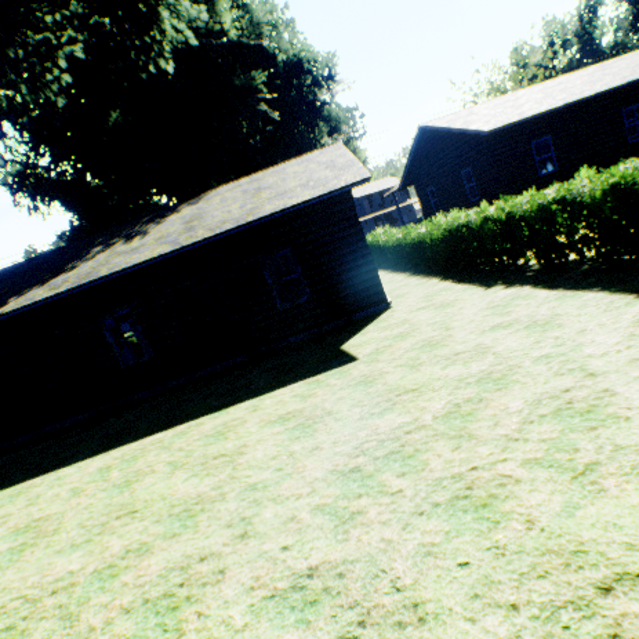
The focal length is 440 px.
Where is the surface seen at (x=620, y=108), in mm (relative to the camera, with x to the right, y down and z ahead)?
(14235, -9946, 19807)

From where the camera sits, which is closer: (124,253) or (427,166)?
(124,253)

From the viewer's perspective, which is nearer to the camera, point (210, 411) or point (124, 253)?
point (210, 411)

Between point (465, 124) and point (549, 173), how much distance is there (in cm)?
451

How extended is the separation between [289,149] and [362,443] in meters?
31.1

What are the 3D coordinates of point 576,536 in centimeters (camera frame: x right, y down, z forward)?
(167, 141, 264)

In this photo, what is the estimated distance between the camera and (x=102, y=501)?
6.73m

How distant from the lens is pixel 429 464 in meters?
4.14

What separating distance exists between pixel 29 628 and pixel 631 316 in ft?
24.9

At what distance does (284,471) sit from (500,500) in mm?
2744

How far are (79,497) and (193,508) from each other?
10.3 feet

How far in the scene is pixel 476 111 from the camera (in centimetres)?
2257

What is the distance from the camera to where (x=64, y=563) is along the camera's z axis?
5262 millimetres

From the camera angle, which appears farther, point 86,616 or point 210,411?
point 210,411

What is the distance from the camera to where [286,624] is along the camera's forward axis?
9.76 ft

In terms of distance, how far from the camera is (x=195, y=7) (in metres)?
10.8

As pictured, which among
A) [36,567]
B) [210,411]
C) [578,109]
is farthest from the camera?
[578,109]

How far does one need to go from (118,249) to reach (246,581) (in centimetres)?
1285

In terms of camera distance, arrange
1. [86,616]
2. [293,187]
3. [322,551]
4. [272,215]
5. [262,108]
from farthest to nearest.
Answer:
[262,108]
[293,187]
[272,215]
[86,616]
[322,551]

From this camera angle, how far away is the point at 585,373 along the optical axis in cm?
462

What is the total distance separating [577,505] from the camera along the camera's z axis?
9.42 ft

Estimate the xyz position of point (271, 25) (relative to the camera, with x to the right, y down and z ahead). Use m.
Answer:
(-2.85, -18.55, 29.33)

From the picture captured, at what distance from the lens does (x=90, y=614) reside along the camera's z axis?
406 centimetres
